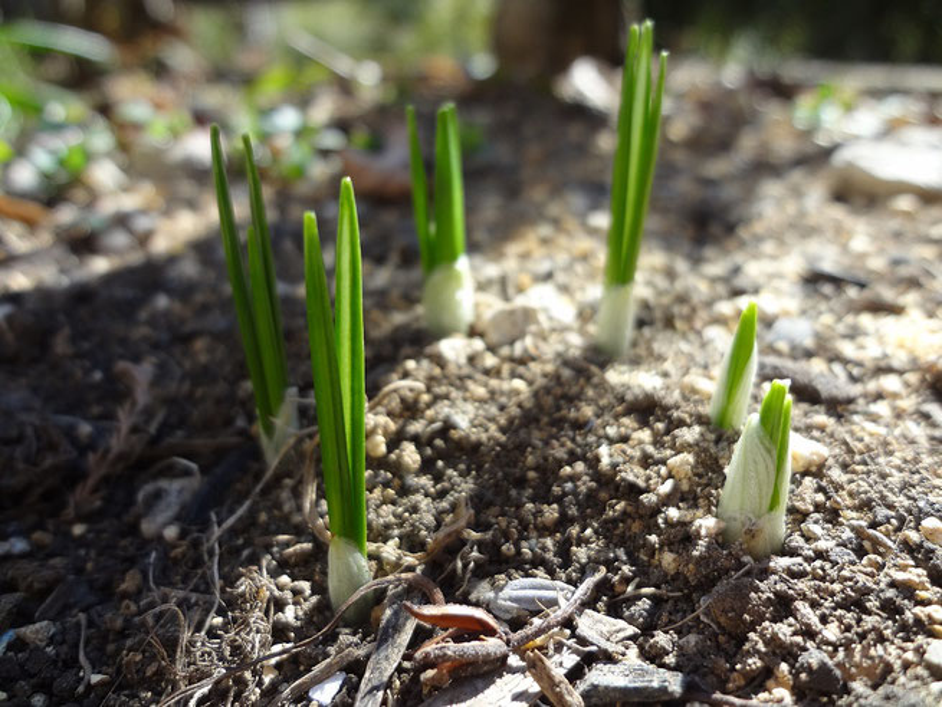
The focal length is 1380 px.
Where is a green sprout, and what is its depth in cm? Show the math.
Position in the image: (338, 397)
Opposite edges: (343, 181), (360, 617)
Size in the image = √((360 − 343)² + (617 − 181)²) = 436 px
Real size ≈ 7.3 cm
Depth = focal length × real size ÷ size in the image = 1380 × 7.3 ÷ 436 = 23.1 cm
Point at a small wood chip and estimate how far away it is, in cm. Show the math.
Position in the image: (632, 684)
Opposite edges: (578, 684), (686, 683)
Size in the image = √((686 − 578)² + (684 − 683)²) = 108 px
Real size ≈ 1.8 cm
Depth = focal length × real size ÷ size in the image = 1380 × 1.8 ÷ 108 = 23.0 cm
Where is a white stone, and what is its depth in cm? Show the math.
Position in the image: (509, 324)
Opposite edges: (485, 336), (538, 309)
Size in the image = √((538 − 485)² + (336 − 309)²) = 59 px
Real size ≈ 1.3 cm
Depth = focal length × real size ÷ size in the image = 1380 × 1.3 ÷ 59 = 30.4 cm
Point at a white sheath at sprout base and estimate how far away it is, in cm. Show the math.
Position in the image: (754, 493)
Opposite edges: (752, 413), (757, 558)
Size in the image = √((757 − 752)² + (558 − 413)²) = 145 px
Real size ≈ 2.5 cm
Depth = focal length × real size ÷ size in the image = 1380 × 2.5 ÷ 145 = 23.8 cm
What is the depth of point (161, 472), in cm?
29.0
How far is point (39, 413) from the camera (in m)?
0.297
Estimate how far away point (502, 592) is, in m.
0.246
